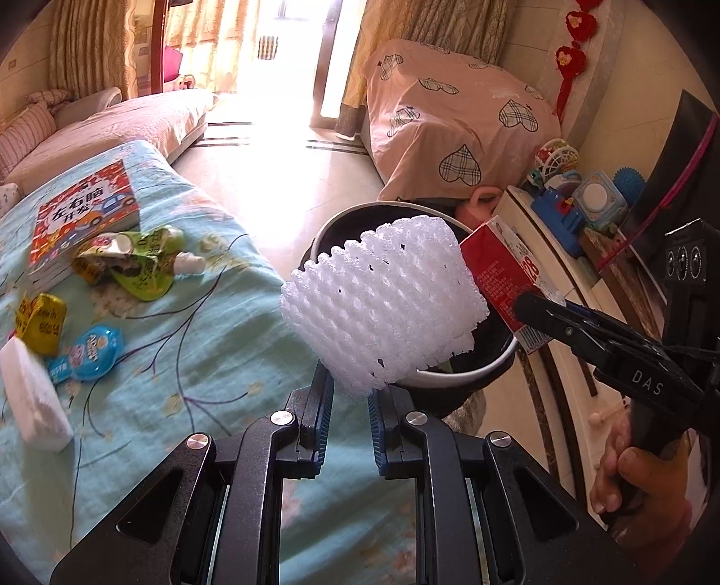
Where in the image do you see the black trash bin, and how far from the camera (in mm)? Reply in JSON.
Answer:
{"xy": [468, 376], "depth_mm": 173}

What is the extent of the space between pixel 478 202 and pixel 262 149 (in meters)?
1.29

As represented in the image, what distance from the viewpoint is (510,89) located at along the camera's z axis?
0.90m

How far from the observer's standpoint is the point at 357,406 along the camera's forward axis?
169 mm

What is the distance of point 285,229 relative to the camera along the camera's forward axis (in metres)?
1.06

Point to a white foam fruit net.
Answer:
[383, 302]

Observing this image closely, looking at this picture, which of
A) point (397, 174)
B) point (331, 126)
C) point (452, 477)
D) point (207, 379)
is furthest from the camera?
point (331, 126)

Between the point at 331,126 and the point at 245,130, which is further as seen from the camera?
the point at 331,126

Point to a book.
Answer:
(83, 212)

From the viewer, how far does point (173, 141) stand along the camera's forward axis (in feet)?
3.38

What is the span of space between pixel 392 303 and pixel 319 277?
0.03m

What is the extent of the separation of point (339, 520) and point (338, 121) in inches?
84.97

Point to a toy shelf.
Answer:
[581, 212]

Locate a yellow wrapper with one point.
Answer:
(41,322)

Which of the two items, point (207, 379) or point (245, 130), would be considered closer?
point (207, 379)

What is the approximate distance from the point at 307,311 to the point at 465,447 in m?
0.07

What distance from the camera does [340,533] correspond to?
0.386 ft

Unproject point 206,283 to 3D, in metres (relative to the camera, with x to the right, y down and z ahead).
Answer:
(-0.115, -0.010, 0.207)

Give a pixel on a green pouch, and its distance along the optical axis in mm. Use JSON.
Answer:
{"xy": [135, 261], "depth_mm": 192}

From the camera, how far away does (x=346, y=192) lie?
1307 millimetres

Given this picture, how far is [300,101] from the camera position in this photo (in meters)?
2.25

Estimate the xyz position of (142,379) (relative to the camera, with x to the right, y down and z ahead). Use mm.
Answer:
(-147, 60, 154)

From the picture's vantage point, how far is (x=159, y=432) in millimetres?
136
